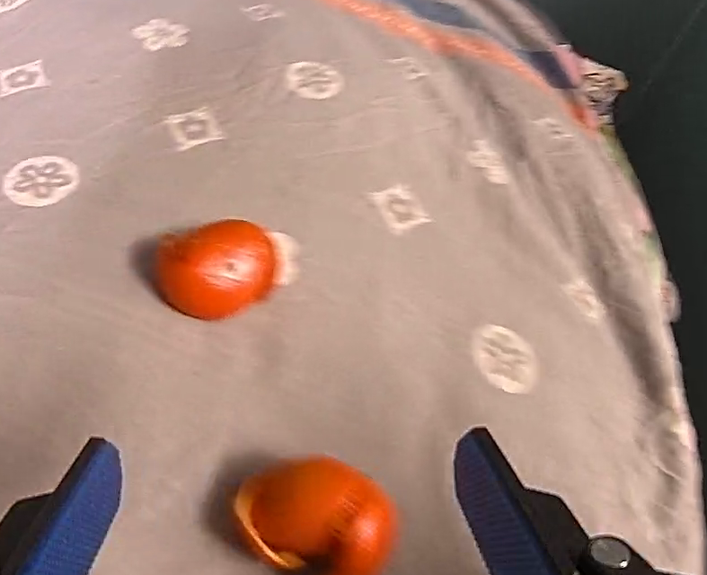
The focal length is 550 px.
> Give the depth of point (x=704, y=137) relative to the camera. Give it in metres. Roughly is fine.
1.07 m.
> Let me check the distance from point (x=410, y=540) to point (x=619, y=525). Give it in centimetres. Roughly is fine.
14 cm.
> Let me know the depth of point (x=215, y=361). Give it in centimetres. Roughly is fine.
25 cm.
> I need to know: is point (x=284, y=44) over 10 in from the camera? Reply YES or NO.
YES.
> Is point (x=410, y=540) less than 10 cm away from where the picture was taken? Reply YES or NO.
NO.
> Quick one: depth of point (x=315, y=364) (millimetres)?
274 mm.
